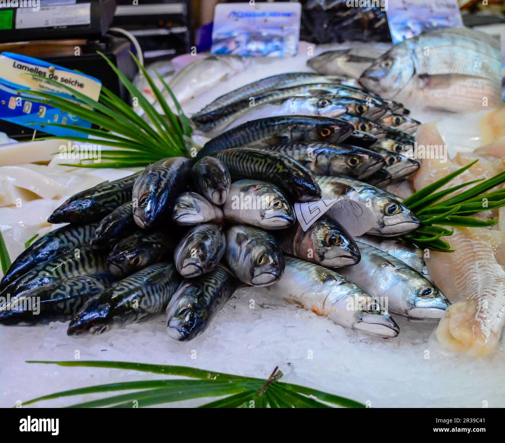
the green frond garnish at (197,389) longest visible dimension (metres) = 0.31
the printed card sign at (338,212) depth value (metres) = 0.77
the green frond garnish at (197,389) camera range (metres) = 0.64
